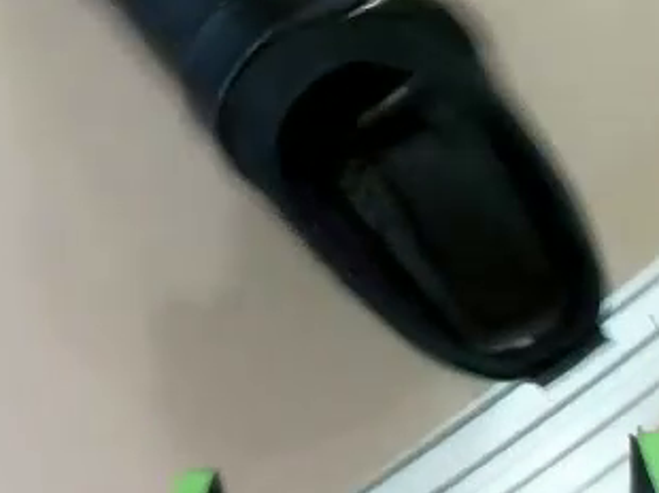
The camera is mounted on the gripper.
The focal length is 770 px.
From the viewpoint of this photo, the spot at (x=424, y=298) is 204 mm away.
The image puts the spot at (x=494, y=134) at a depth of 198 mm.
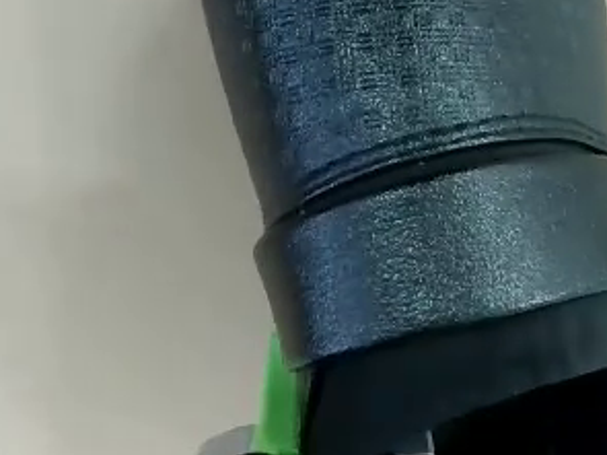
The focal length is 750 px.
From the viewpoint of this photo, the spot at (x=151, y=248) is 213 mm away.
The image puts the spot at (x=93, y=204) at a depth of 205 mm.
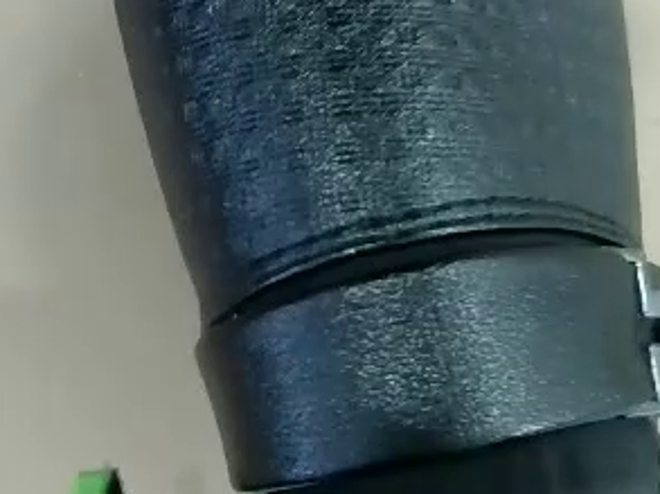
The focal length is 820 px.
From the viewpoint of this photo, the spot at (x=408, y=307) is 97 mm away.
The image puts the spot at (x=14, y=271) at a depth of 172 mm.
